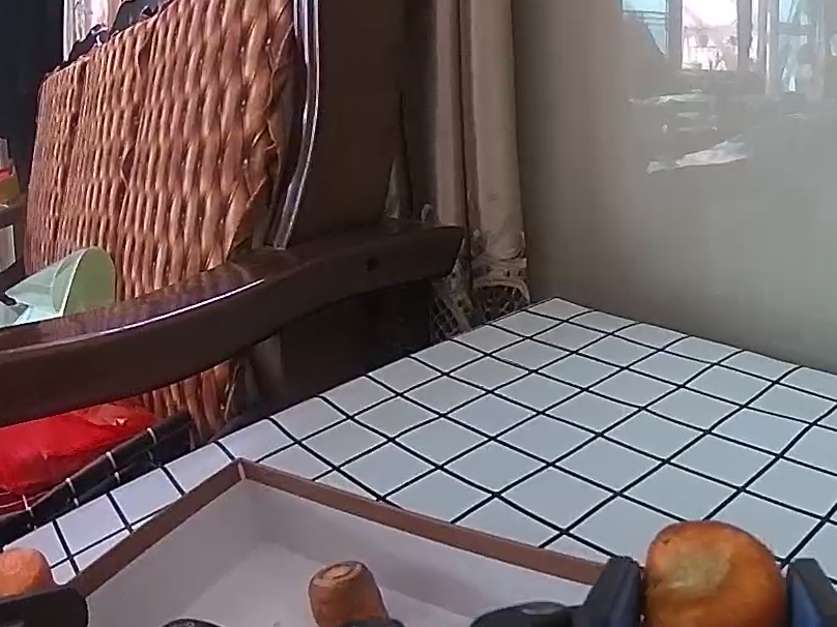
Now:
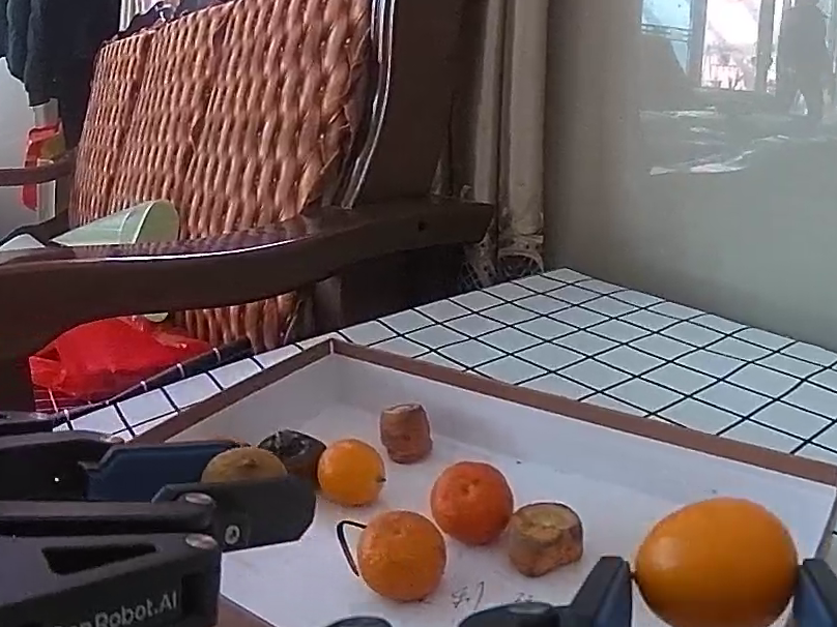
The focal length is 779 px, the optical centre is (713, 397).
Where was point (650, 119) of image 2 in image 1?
[636, 107]
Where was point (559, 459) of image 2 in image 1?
out of view
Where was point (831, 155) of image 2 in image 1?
out of view
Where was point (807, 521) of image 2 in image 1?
out of view
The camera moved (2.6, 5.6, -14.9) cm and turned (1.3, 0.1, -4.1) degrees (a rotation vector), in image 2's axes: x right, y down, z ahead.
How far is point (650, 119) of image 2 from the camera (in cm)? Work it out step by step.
In image 1: (636, 107)
Lens distortion: too large to triangulate
Estimated depth ≈ 72.6 cm
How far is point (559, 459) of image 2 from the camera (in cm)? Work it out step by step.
In image 1: out of view, so can't triangulate
Estimated depth ≈ 41.9 cm
